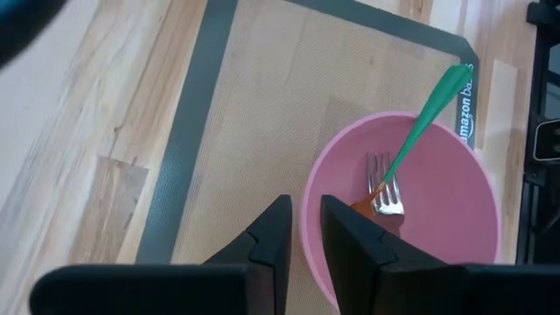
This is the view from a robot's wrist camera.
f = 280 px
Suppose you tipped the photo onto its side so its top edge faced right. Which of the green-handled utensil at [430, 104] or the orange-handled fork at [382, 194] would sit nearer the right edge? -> The green-handled utensil.
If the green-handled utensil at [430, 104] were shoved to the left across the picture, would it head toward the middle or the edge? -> The middle.
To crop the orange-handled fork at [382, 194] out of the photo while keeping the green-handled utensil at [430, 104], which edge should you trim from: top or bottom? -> Bottom.
